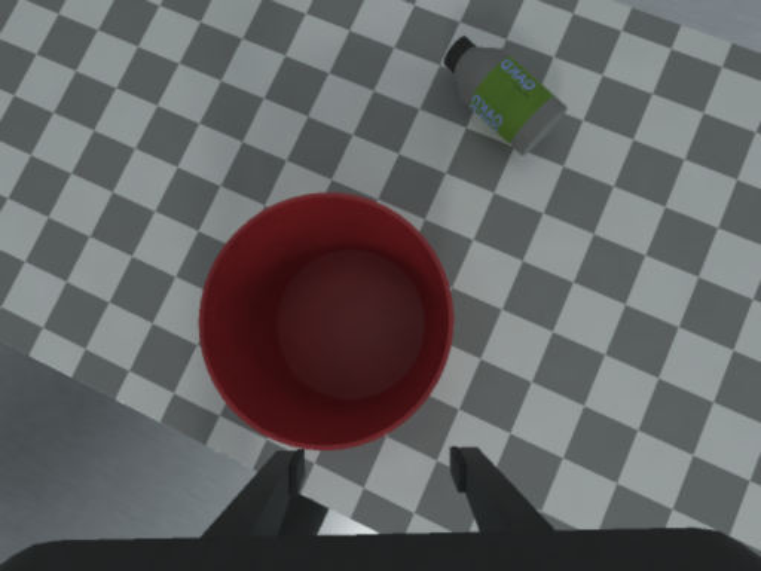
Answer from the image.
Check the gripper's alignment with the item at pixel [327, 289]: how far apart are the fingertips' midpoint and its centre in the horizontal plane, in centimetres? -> 6.8
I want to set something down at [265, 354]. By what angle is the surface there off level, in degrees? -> 85
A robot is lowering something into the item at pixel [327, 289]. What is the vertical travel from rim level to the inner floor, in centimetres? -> 13.1
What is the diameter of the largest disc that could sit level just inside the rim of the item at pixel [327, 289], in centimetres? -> 16.1
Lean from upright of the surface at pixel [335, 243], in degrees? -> 6
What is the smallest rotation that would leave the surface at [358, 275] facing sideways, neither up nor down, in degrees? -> 90
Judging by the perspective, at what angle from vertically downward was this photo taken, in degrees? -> 7
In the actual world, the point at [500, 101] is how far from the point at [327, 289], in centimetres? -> 22.8
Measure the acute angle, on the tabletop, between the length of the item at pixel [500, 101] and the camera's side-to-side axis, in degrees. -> 46
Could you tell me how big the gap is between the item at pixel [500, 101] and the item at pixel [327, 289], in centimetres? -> 14.5
